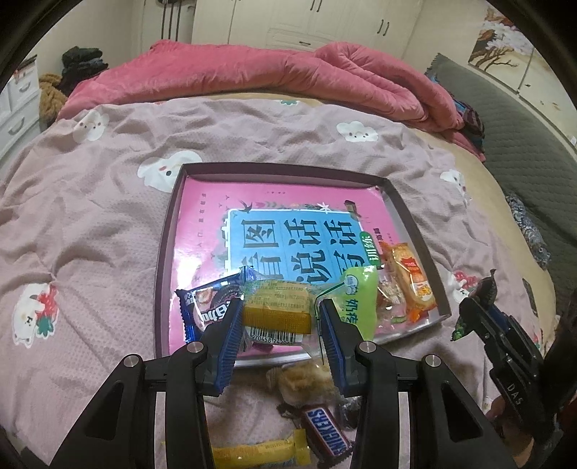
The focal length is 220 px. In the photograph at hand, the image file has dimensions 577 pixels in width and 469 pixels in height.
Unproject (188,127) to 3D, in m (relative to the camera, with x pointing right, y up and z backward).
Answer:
(-0.158, 0.197, -0.304)

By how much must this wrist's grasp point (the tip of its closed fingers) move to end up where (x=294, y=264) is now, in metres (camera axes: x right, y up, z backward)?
(0.011, 0.016, -0.096)

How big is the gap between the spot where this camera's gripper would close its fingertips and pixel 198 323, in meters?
0.069

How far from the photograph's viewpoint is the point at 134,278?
17.8cm

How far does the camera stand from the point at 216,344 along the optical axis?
0.259 ft

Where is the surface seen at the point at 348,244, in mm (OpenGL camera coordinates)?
(76, 4, -257)

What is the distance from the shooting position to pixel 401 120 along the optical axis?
0.662m

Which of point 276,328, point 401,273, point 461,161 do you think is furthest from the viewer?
point 461,161

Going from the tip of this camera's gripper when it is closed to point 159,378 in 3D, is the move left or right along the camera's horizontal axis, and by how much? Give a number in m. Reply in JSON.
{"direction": "left", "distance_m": 0.045}

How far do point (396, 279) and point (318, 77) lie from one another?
0.620 meters

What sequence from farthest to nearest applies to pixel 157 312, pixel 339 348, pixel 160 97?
1. pixel 160 97
2. pixel 157 312
3. pixel 339 348

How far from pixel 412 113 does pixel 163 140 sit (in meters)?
0.838

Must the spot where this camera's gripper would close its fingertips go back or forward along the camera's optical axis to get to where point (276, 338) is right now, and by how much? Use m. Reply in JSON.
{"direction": "back", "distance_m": 0.028}

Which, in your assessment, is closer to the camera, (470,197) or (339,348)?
(339,348)

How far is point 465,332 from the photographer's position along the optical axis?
0.434 feet

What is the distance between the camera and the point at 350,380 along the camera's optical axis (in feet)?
0.207

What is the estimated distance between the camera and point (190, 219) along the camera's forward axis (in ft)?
0.749

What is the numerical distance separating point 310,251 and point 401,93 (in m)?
0.831

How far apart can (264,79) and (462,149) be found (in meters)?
1.123

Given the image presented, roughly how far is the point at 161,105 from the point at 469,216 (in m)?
0.692

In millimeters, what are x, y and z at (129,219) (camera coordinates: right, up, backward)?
(-171, 30, -203)

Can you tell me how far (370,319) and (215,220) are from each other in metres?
0.189

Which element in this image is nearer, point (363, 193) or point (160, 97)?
point (363, 193)

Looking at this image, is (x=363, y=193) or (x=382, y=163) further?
(x=382, y=163)

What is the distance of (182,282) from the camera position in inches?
7.51

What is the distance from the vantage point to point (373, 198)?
30.8 centimetres

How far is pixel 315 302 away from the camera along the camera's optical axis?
0.110 metres
